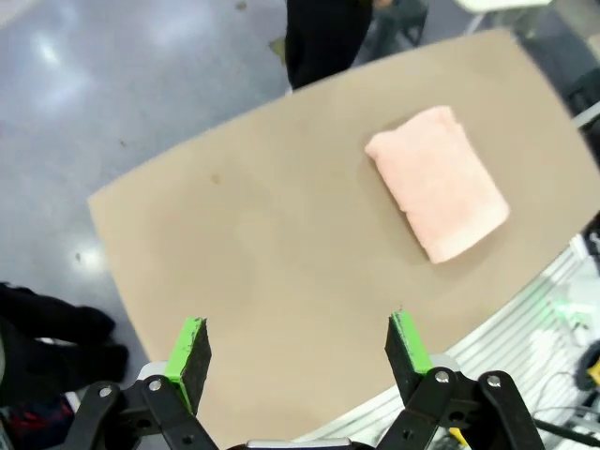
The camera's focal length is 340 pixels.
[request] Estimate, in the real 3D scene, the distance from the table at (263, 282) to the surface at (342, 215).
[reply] 19 centimetres.
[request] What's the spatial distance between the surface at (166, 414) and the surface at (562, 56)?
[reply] 322 centimetres.
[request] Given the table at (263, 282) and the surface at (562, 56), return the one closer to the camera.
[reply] The table at (263, 282).
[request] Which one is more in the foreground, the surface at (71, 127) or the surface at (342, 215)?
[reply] The surface at (342, 215).
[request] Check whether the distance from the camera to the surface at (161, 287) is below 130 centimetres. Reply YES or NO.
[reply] YES.
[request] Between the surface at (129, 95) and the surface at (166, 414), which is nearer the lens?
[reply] The surface at (166, 414).
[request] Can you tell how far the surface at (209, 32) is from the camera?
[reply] 171 centimetres.
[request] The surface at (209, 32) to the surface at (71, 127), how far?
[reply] 97 centimetres.
